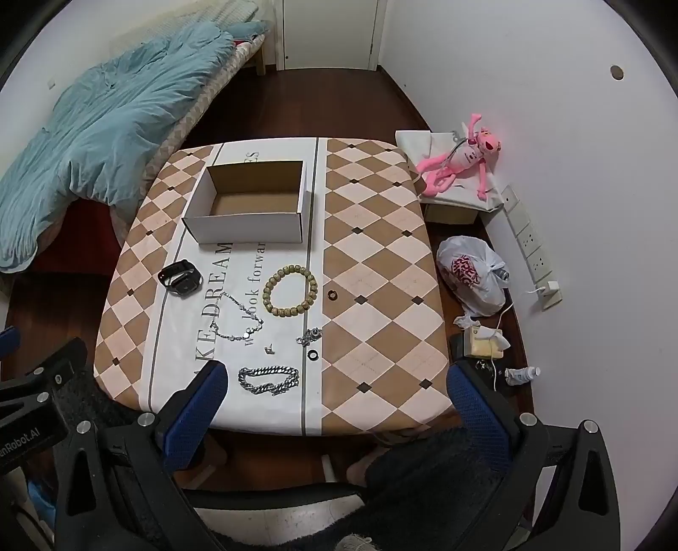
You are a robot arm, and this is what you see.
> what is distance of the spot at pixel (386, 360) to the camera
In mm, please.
The camera is 333 millimetres from the spot at pixel (386, 360).
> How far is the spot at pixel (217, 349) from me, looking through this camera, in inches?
12.8 inches, roughly.
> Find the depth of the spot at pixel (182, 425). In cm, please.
Around 6.6 centimetres.
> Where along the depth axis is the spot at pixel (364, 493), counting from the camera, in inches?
I'd say 11.2 inches.
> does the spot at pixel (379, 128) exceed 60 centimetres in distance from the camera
yes
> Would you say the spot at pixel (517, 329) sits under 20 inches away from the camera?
no
